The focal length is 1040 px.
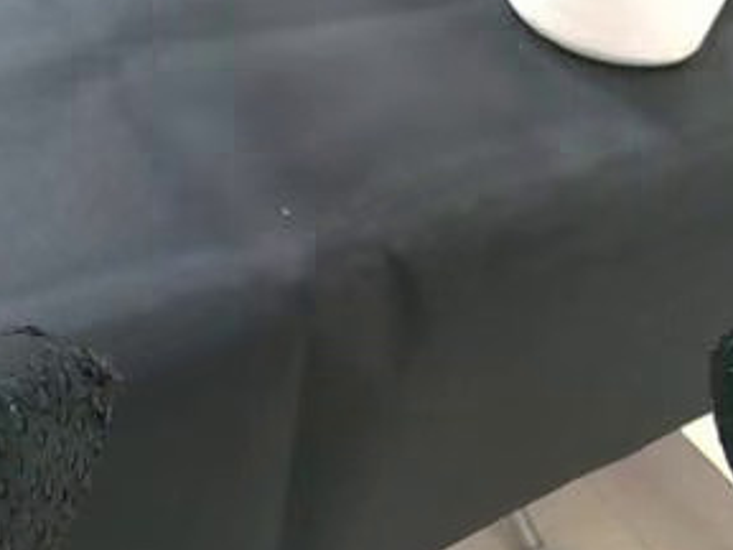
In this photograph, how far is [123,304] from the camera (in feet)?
0.545

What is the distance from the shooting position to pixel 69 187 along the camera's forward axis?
182mm

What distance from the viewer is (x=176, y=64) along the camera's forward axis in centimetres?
21.8

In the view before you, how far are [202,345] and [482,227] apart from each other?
6.2cm

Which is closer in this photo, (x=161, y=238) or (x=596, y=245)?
(x=161, y=238)

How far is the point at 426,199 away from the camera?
0.655 ft

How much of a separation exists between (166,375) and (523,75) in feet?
0.377

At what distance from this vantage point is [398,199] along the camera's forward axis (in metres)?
0.198

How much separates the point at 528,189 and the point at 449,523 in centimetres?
8.6

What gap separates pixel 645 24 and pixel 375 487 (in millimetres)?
125

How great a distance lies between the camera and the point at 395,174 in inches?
7.99

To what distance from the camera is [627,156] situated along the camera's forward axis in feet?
0.738

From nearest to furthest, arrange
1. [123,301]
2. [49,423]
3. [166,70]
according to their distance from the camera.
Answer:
[49,423]
[123,301]
[166,70]

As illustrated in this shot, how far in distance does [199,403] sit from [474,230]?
0.063m

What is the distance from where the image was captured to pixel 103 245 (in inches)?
6.81

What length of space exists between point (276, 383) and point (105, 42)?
0.085 meters

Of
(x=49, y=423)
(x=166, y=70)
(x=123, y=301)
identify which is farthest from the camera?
(x=166, y=70)

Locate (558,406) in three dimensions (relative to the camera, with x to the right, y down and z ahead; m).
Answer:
(0.045, 0.031, 0.248)

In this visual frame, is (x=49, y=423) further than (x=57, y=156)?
No

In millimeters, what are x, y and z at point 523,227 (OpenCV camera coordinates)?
(31, -9, 210)

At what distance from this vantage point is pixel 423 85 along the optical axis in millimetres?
229

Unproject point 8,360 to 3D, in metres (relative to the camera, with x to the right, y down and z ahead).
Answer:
(-0.030, 0.007, 0.086)
